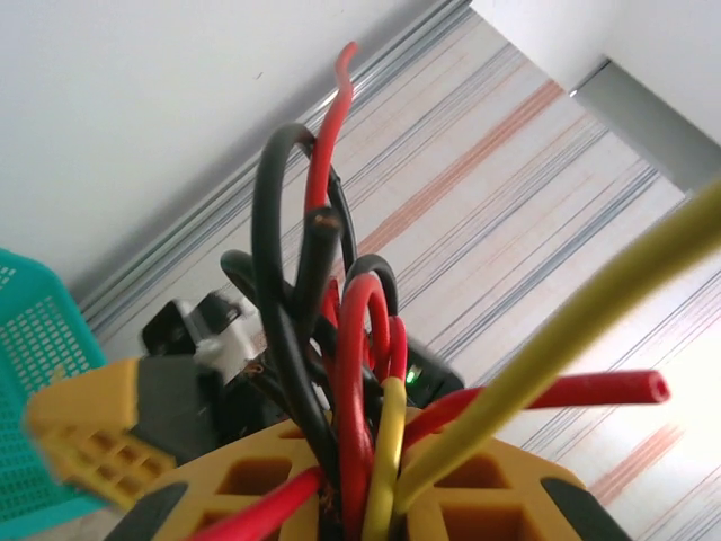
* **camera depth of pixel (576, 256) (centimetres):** 72.6
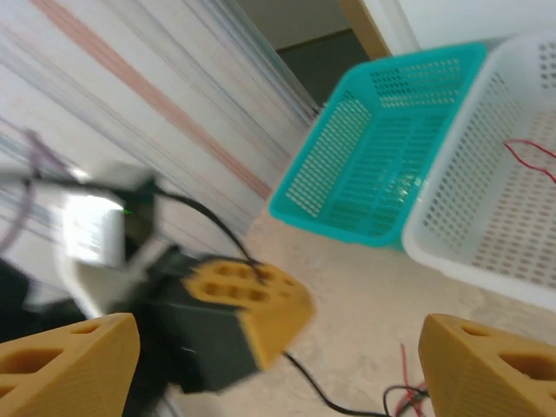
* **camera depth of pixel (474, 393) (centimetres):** 7.0
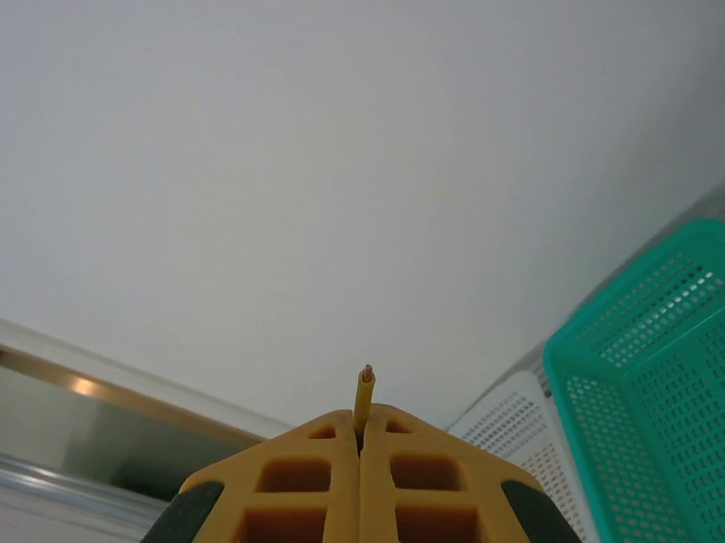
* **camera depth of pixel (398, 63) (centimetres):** 49.6
